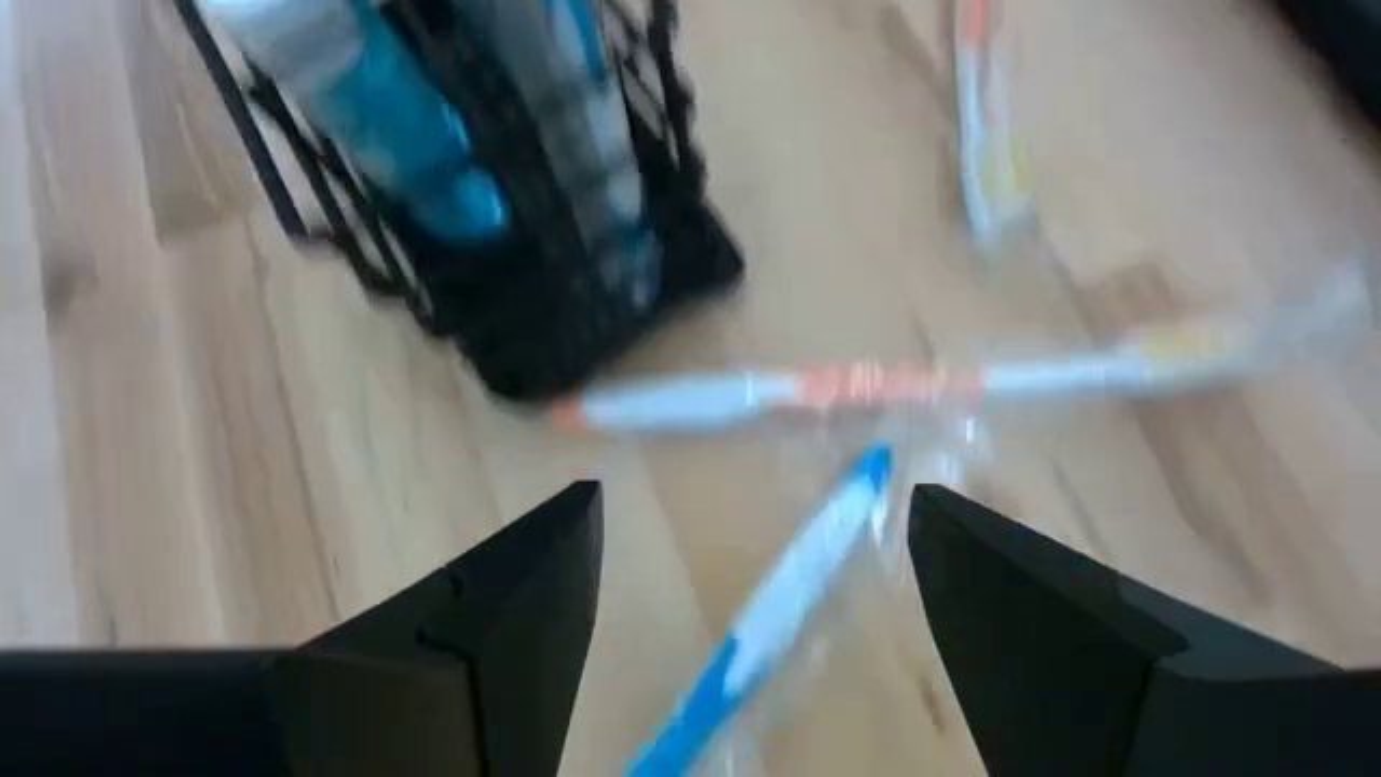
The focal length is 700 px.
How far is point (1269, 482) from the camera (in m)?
0.176
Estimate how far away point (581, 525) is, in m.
0.090
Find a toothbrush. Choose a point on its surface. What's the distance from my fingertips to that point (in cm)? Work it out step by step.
Where the fingertips would meet: pixel (757, 509), depth ≈ 10.9 cm
Toothbrush: pixel (792, 590), depth ≈ 17.4 cm
Ahead = object depth - fingertip depth = 17.4 - 10.9 = 6.5 cm
Right of the fingertips ≈ 1.5 cm
Down from the fingertips ≈ 3.1 cm
Distance = √(ahead² + right² + down²) = √(6.5² + 1.5² + 3.1²) = 7.4 cm
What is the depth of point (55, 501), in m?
0.220
